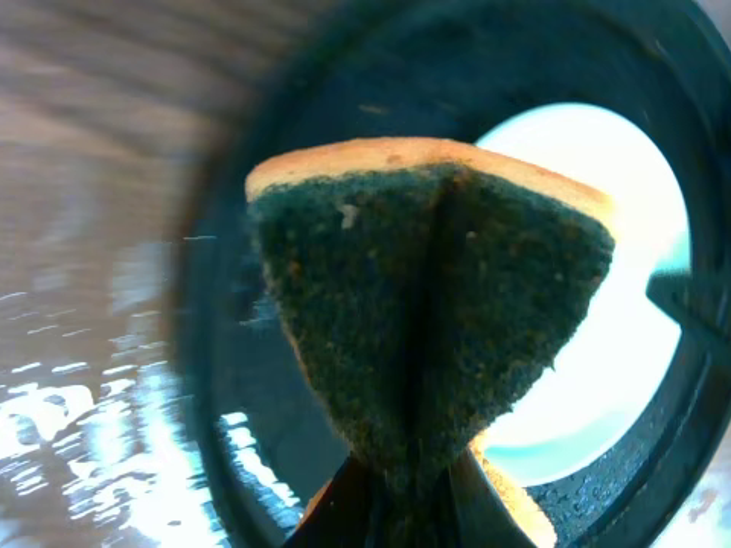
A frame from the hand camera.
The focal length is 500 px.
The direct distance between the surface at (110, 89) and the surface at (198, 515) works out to 163 millimeters.
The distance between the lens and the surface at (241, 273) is 188 millimeters.
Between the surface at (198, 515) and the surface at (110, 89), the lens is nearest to the surface at (110, 89).
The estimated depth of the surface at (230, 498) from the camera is 204 millimeters.
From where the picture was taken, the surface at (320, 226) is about 69 millimeters away.
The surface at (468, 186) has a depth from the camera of 69 millimeters.
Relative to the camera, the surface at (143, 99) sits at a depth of 172 millimeters.
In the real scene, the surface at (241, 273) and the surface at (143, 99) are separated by 67 millimeters, point to point.
